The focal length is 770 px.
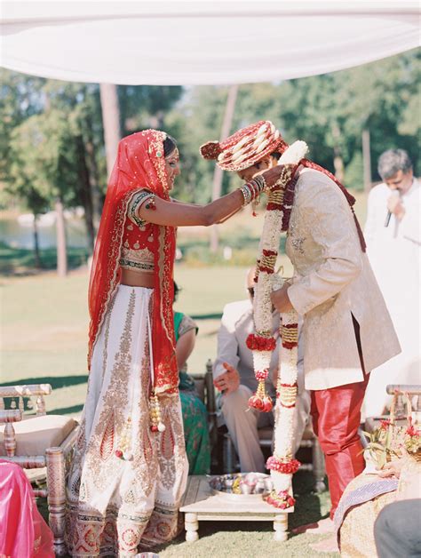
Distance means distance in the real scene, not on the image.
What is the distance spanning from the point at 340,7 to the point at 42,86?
76.0 feet

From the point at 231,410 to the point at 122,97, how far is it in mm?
27262

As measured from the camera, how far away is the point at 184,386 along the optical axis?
5180 mm

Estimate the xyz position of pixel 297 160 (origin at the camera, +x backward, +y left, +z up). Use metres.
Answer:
(-3.97, -0.45, 0.61)

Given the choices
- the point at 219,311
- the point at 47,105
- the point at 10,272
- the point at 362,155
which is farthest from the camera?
the point at 362,155

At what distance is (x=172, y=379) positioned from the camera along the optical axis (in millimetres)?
4203

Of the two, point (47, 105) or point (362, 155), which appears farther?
point (362, 155)

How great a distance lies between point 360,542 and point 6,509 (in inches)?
62.5

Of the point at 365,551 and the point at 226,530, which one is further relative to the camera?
the point at 226,530

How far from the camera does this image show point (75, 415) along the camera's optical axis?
22.7 ft

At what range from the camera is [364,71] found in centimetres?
4478

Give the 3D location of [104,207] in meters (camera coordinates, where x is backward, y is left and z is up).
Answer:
(-4.05, 0.56, 0.38)

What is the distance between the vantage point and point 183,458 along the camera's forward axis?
431cm

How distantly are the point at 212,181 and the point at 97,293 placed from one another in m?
45.6

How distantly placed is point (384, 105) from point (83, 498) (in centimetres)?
4524

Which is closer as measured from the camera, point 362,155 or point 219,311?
point 219,311

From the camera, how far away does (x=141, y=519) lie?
4.07 meters

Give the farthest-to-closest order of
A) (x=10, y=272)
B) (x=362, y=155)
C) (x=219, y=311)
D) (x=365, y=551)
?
(x=362, y=155), (x=10, y=272), (x=219, y=311), (x=365, y=551)

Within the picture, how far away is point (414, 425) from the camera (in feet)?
12.1

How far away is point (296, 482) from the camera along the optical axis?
533 centimetres

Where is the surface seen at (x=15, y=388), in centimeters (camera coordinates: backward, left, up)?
(-418, 106, -59)

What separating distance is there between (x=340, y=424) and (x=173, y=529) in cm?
111

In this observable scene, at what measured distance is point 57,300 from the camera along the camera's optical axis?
19.1 metres
